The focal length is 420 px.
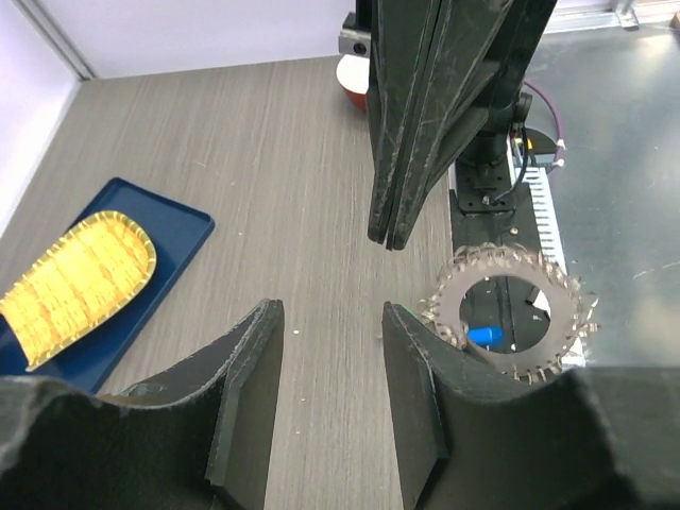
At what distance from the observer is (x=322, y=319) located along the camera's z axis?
509 mm

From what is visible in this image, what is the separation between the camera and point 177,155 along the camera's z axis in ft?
2.25

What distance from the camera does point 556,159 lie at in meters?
0.56

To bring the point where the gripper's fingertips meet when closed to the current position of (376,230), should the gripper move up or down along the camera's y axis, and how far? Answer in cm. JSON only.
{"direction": "up", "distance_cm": 2.7}

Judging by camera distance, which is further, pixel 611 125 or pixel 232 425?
pixel 611 125

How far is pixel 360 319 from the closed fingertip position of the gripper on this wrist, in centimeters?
35.7

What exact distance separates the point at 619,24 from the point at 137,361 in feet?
2.88

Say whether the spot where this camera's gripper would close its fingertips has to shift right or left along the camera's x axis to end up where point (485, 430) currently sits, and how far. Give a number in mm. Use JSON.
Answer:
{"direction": "right", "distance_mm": 20}

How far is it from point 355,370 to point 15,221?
615 millimetres

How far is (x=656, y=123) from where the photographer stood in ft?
1.85

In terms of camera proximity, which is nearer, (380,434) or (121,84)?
(380,434)

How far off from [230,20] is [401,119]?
756 mm

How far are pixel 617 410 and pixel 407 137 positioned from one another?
0.357 feet

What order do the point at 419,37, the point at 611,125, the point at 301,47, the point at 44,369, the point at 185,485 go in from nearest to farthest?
the point at 185,485, the point at 419,37, the point at 44,369, the point at 611,125, the point at 301,47

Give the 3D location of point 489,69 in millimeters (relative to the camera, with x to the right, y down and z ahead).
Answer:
(54, -68, 150)

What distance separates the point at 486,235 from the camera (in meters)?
0.53

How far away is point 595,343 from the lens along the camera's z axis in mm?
444

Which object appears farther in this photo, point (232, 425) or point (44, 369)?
point (44, 369)

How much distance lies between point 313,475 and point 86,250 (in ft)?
1.47

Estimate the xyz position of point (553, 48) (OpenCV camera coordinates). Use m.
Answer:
(0.341, -0.336, 0.663)

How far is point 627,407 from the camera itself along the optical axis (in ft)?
0.11

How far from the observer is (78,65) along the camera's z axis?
0.84 meters

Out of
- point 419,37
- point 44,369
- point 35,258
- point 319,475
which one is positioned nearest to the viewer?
point 419,37

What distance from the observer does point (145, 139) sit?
0.72m

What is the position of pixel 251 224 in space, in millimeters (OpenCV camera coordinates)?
(-128, -46, 595)

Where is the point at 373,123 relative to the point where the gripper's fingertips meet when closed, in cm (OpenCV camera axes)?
(1.7, -7.3, 2.2)

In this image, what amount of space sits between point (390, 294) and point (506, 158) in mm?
251
